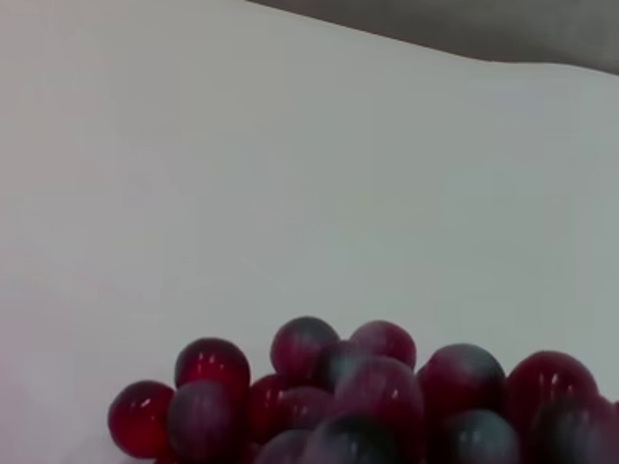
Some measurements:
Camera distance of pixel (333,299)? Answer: 32.4 cm
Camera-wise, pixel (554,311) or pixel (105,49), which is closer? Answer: pixel (554,311)
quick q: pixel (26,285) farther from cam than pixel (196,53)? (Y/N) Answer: N
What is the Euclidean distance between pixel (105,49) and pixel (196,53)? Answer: 4.2 cm
